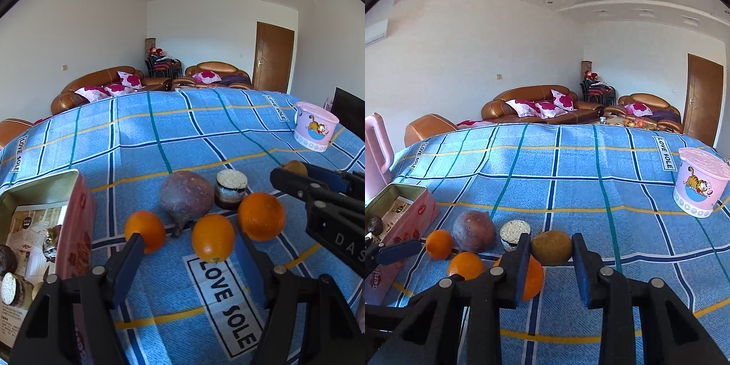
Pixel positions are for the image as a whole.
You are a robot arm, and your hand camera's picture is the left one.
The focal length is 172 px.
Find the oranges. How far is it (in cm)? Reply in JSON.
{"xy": [213, 238], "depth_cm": 12.1}
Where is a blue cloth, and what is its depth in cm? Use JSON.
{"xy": [166, 135], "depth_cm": 27.7}
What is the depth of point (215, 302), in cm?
11.0
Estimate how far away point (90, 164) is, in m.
0.230
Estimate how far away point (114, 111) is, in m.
0.290
